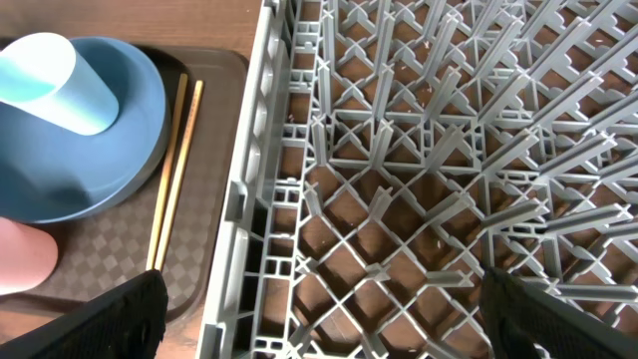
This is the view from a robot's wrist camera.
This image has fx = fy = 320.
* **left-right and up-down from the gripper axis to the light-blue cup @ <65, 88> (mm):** left by 219, up by 27
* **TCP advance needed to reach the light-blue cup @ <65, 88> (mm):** 212
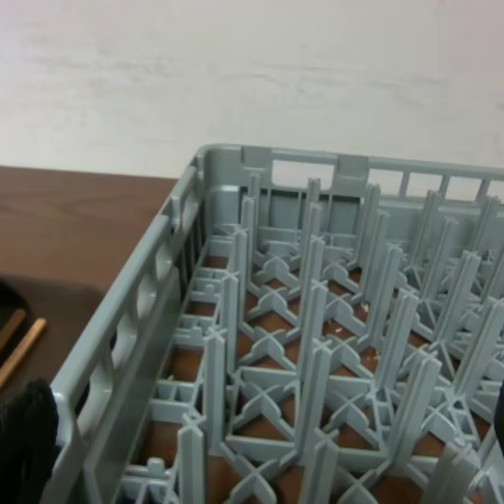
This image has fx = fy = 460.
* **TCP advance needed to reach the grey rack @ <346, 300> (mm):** 252
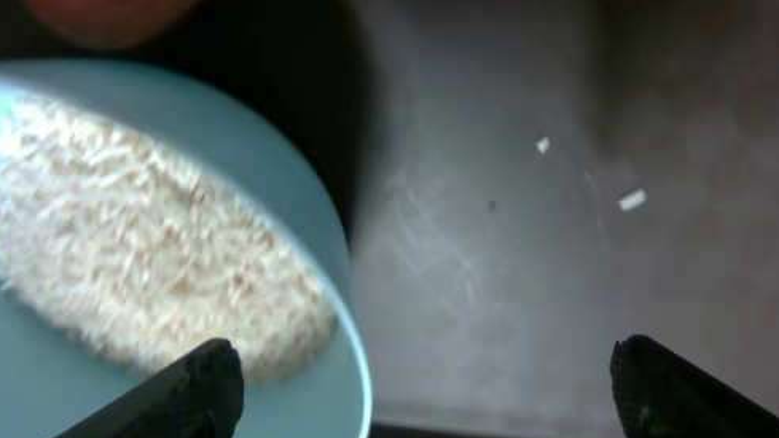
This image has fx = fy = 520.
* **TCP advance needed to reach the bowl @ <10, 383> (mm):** 26
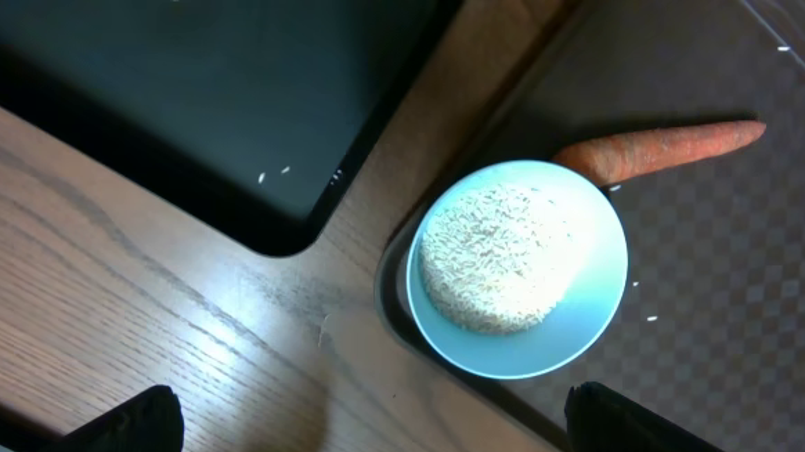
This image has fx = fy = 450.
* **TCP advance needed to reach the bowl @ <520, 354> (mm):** 140
